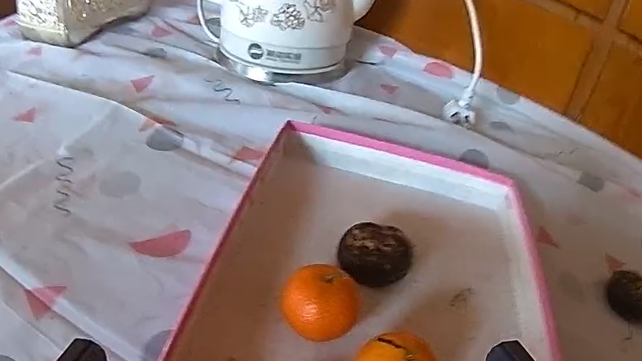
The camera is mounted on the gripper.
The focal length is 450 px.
Suppose you tipped the photo onto its side so its top edge faced right. Which of the white electric kettle or the dark round fruit @ (373, 253) would sit nearer the left edge?
The dark round fruit.
If depth keying removed only the more distant of the dark round fruit @ (373, 253) and the white electric kettle, would the white electric kettle disappear from the picture?
Yes.
